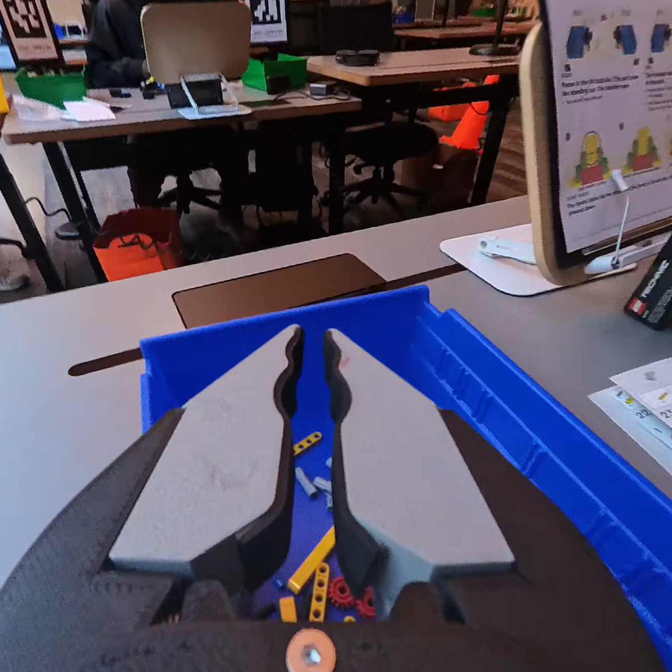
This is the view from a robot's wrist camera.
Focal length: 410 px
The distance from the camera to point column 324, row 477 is 299 millimeters.
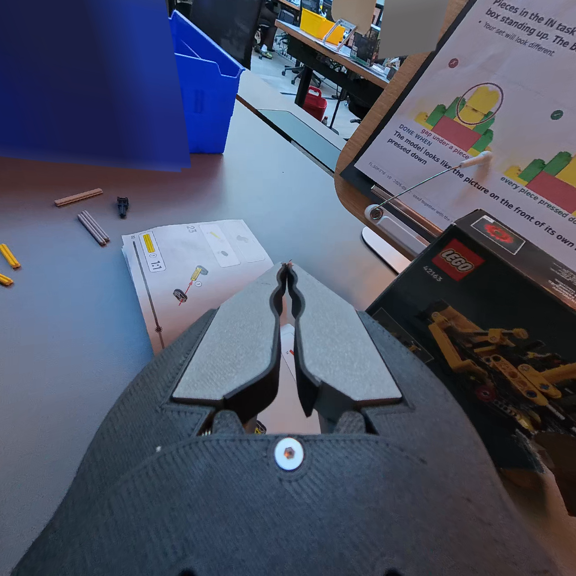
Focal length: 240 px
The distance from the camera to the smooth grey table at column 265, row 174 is 353 millimeters.
